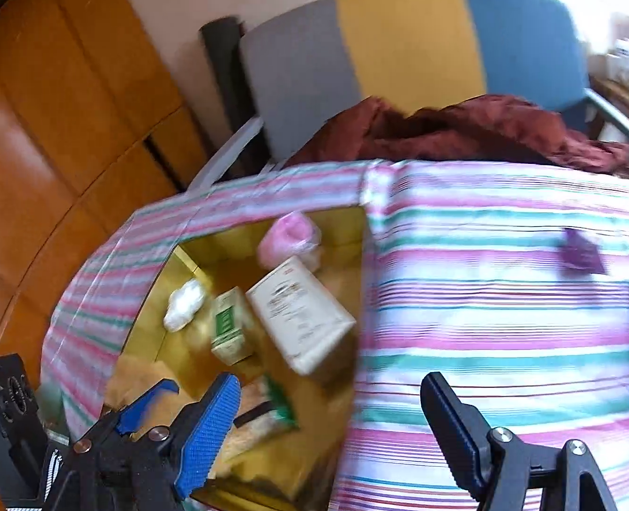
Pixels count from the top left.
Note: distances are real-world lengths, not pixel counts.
1. Distance, the spot at pixel (294, 196) to the spot at pixel (555, 252)? Roughly is fine.
As the crow flies, the spot at pixel (294, 196) to the spot at pixel (555, 252) is 0.36 m.
2. Distance, the spot at pixel (331, 166) to the spot at pixel (380, 347)? Roughly is fine.
As the crow flies, the spot at pixel (331, 166) to the spot at pixel (380, 347) is 0.33 m.
3. Distance, the spot at pixel (388, 455) to the spot at pixel (187, 274)? Roughly is fine.
As the crow flies, the spot at pixel (388, 455) to the spot at pixel (187, 274) is 0.35 m.
